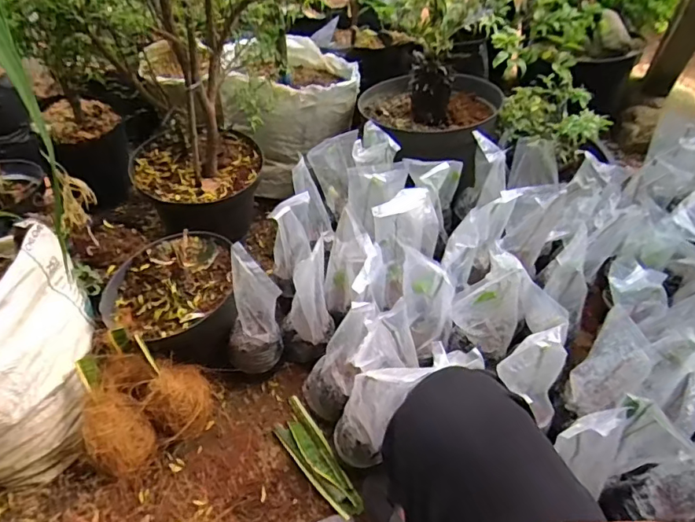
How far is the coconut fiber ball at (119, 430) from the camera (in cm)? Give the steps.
Endpoints: (118, 392), (118, 478)
Real size ≈ 13.1 cm
Size in the image = 478 - 392 = 86 px
Focal length ≈ 490 px
Depth = focal length · real size / size in the image = 490 · 13.1 / 86 = 74.6 cm
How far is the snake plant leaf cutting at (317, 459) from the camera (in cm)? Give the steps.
Endpoints: (289, 403), (363, 509)
Real size ≈ 20.1 cm
Size in the image = √((363 - 289)² + (509 - 403)²) = 129 px
Depth = focal length · real size / size in the image = 490 · 20.1 / 129 = 76.3 cm
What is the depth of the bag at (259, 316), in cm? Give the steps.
Endpoints: (241, 243), (241, 371)
Real size ≈ 20.7 cm
Size in the image = 371 - 243 = 128 px
Depth = focal length · real size / size in the image = 490 · 20.7 / 128 = 79.2 cm
